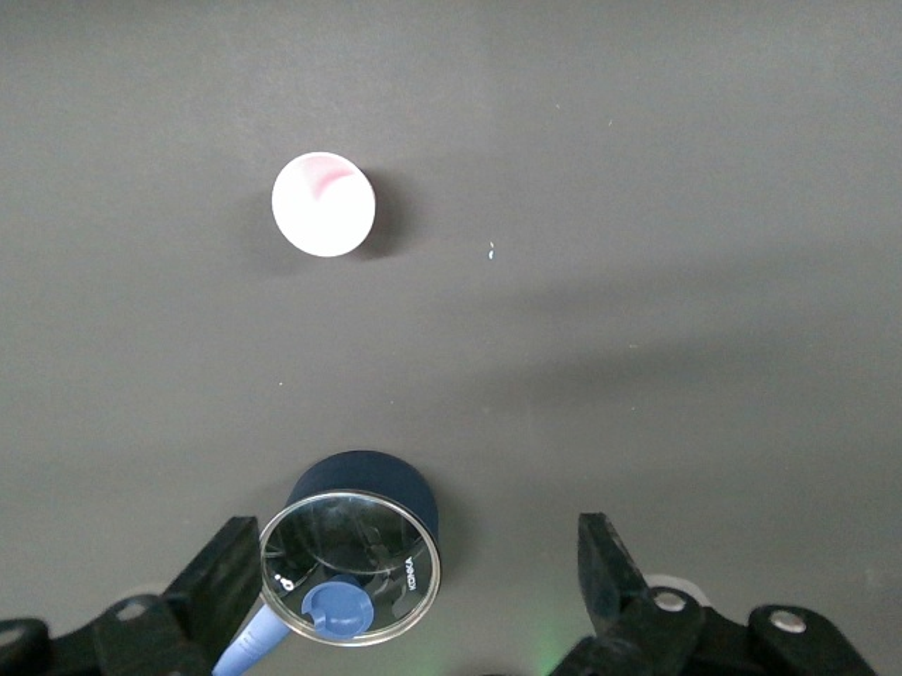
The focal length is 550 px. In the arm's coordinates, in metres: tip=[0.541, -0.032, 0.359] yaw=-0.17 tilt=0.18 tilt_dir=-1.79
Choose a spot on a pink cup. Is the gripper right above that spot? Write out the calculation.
Pink cup: at (326, 204)
Spot straight below the gripper: (447, 309)
Offset right in the image ≈ -0.100 m
Offset up in the image ≈ 0.097 m
Image right, in the arm's axes = (cos(yaw), sin(yaw)) = (cos(-0.17), sin(-0.17)) = (0.986, -0.169)
Image up, in the arm's axes = (-sin(yaw), cos(yaw)) = (0.169, 0.986)
Move = offset right × image right + offset up × image up = -0.100 × (0.986, -0.169) + 0.097 × (0.169, 0.986) = (-0.082, 0.113) m
Target = tip + move = (0.541, -0.032) + (-0.082, 0.113) = (0.459, 0.081) m
Distance to move = √((-0.082)² + 0.113²) = 0.140 m
Lined up (within 0.02 m)? 0.140 ≥ 0.02, so no
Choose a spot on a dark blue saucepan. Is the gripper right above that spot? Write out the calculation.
Dark blue saucepan: at (368, 478)
Spot straight below the gripper: (447, 309)
Offset right in the image ≈ -0.077 m
Offset up in the image ≈ -0.149 m
Image right, in the arm's axes = (cos(yaw), sin(yaw)) = (cos(-0.17), sin(-0.17)) = (0.986, -0.169)
Image up, in the arm's axes = (-sin(yaw), cos(yaw)) = (0.169, 0.986)
Move = offset right × image right + offset up × image up = -0.077 × (0.986, -0.169) + (-0.149) × (0.169, 0.986) = (-0.101, -0.134) m
Target = tip + move = (0.541, -0.032) + (-0.101, -0.134) = (0.440, -0.166) m
Distance to move = √((-0.101)² + (-0.134)²) = 0.168 m
Lined up (within 0.02 m)? 0.168 ≥ 0.02, so no
